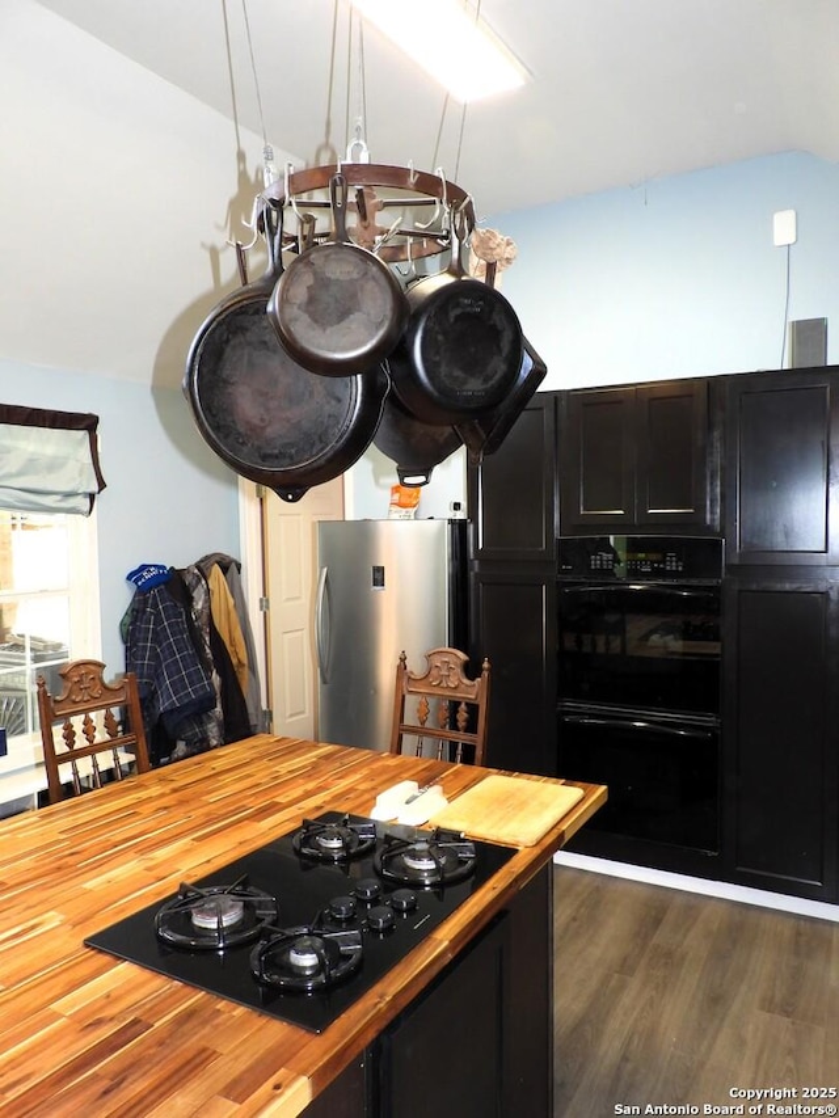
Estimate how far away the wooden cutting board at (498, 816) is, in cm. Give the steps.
Edge pixels: (432, 823), (583, 791)
Physical size ≈ 36.5 cm
Size in the image = sqrt((583 - 432)^2 + (823 - 791)^2) = 154 px
Focal length ≈ 800 px
Depth = focal length * physical size / size in the image = 800 * 36.5 / 154 = 189.6 cm
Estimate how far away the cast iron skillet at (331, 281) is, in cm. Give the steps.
Edge pixels: (338, 173), (342, 377)
Physical size ≈ 33.3 cm
Size in the image = sqrt((342 - 338)^2 + (377 - 173)^2) = 204 px
Depth = focal length * physical size / size in the image = 800 * 33.3 / 204 = 130.6 cm
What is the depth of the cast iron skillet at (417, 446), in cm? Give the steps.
Edge pixels: (384, 403), (461, 446)
Physical size ≈ 18.8 cm
Size in the image = sqrt((461 - 384)^2 + (446 - 403)^2) = 88 px
Depth = focal length * physical size / size in the image = 800 * 18.8 / 88 = 170.9 cm
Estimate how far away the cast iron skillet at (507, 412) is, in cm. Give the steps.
Edge pixels: (540, 356), (469, 451)
Physical size ≈ 23.9 cm
Size in the image = sqrt((540 - 469)^2 + (451 - 356)^2) = 119 px
Depth = focal length * physical size / size in the image = 800 * 23.9 / 119 = 160.7 cm
